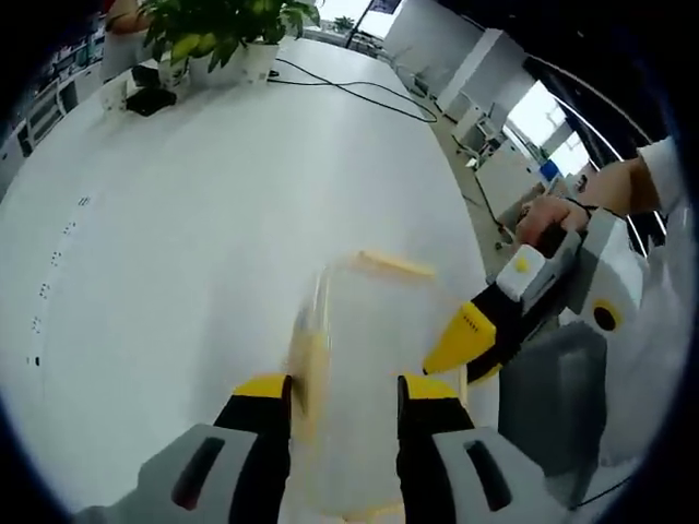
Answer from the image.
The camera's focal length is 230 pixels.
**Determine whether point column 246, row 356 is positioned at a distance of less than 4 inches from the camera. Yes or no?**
no

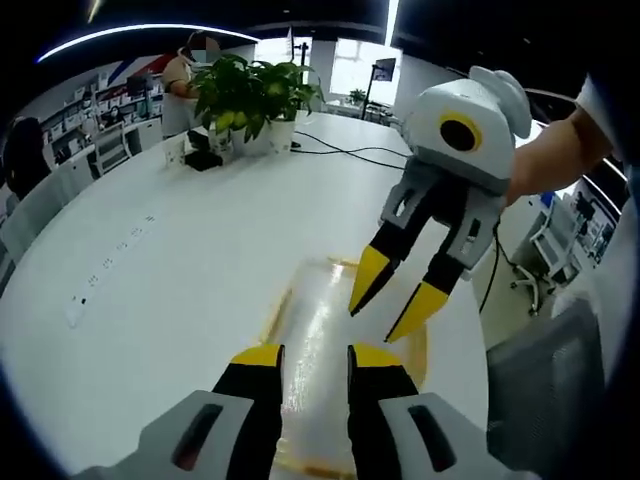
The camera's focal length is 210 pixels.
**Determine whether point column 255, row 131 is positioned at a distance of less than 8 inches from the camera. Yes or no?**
no

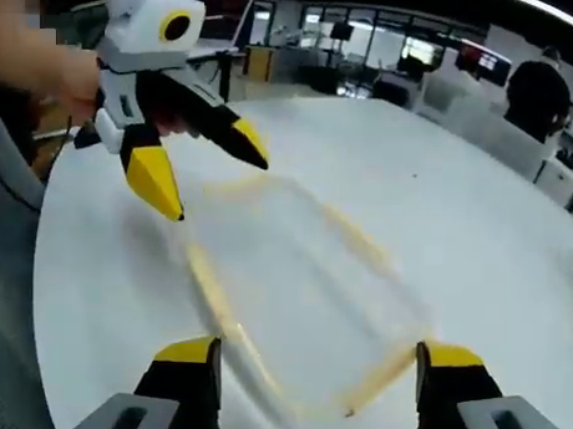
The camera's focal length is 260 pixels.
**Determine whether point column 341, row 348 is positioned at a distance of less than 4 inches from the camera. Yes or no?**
no

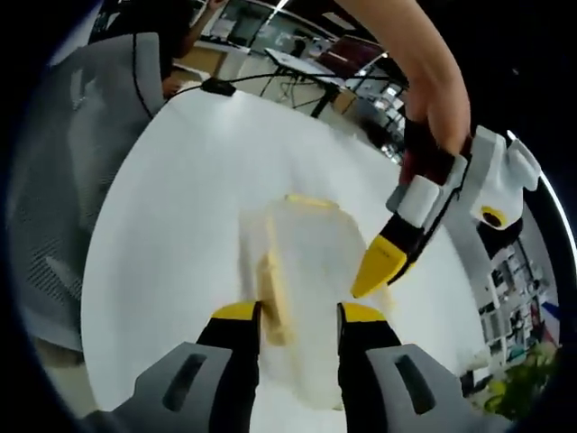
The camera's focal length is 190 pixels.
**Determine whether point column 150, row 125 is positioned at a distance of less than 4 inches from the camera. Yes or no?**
no

